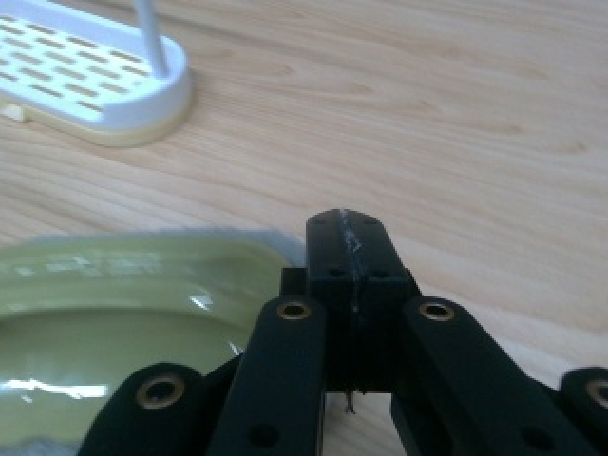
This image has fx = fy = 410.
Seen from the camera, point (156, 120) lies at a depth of 20 cm.
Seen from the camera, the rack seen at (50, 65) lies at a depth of 23 cm.
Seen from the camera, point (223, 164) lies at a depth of 20 cm.
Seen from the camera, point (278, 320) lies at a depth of 7 cm.
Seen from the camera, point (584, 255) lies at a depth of 18 cm.
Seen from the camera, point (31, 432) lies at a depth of 11 cm.
